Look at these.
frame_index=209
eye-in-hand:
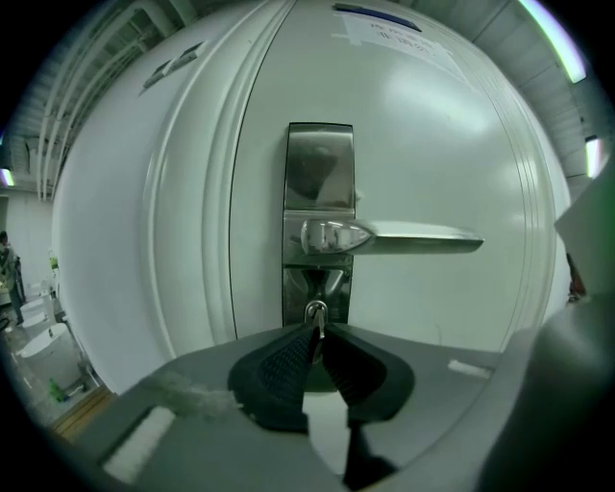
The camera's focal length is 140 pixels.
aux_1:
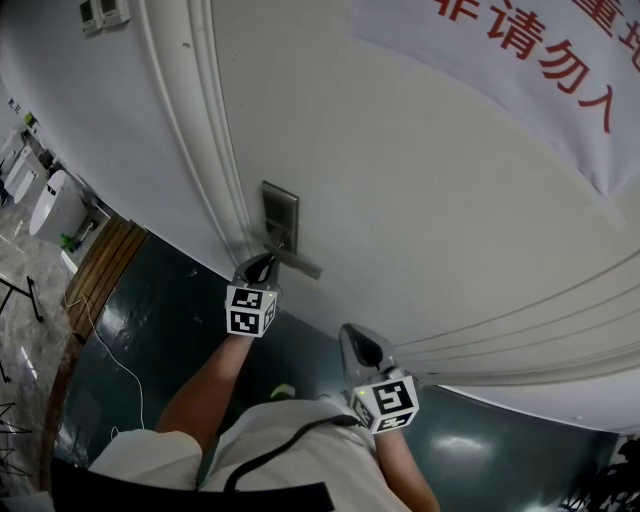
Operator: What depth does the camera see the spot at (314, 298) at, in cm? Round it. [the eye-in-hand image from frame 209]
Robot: Approximately 13 cm
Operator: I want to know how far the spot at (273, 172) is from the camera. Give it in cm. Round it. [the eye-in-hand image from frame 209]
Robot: Approximately 13 cm
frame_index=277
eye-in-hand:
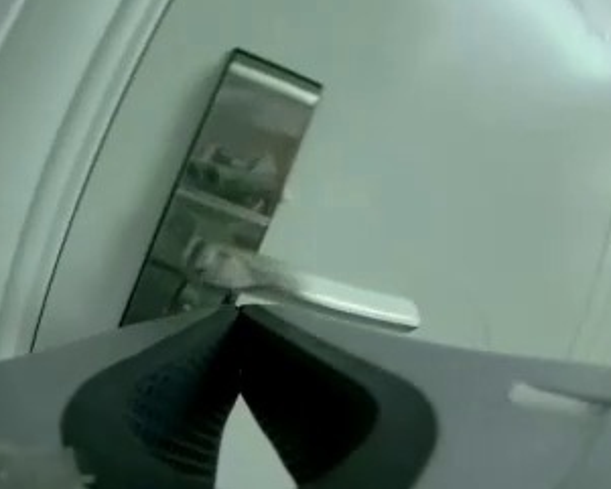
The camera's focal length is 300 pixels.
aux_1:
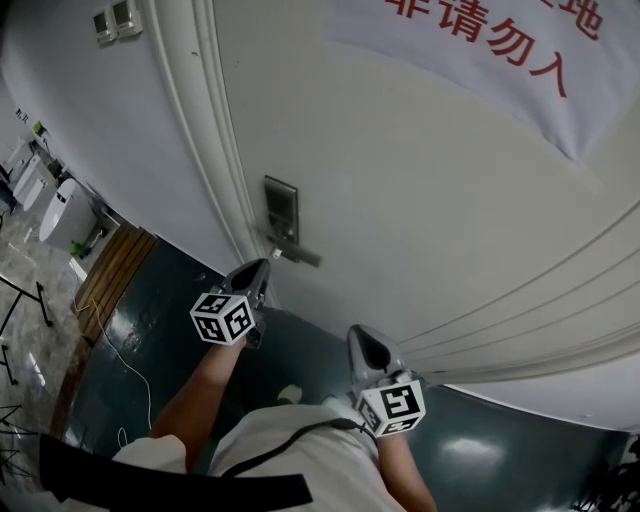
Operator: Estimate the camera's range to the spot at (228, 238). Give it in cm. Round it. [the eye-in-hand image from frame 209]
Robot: Approximately 13 cm
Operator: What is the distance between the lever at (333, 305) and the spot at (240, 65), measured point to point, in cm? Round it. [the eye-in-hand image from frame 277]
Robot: Approximately 16 cm
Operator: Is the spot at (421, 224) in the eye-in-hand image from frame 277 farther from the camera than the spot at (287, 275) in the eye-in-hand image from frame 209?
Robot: Yep
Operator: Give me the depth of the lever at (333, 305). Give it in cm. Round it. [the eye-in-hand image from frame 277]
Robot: Approximately 17 cm
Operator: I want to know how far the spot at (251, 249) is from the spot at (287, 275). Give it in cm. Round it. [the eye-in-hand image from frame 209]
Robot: Approximately 4 cm
